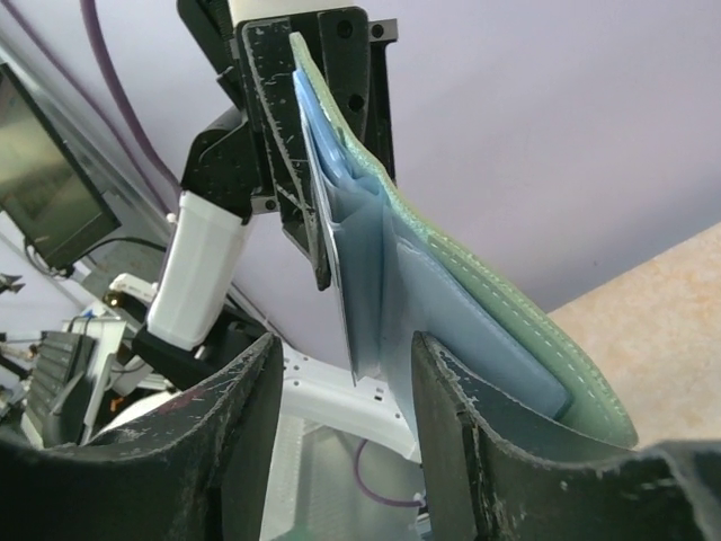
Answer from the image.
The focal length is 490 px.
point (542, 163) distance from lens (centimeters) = 69
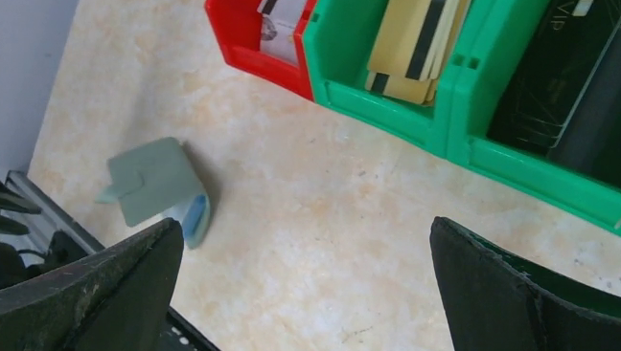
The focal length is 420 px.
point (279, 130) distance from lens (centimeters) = 41
